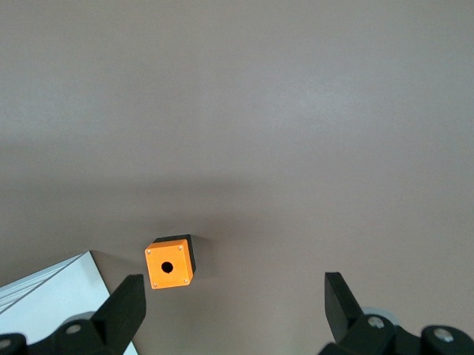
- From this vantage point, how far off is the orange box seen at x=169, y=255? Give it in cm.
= 55.7
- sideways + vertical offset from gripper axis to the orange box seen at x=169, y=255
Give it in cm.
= left: 14.1, down: 14.8
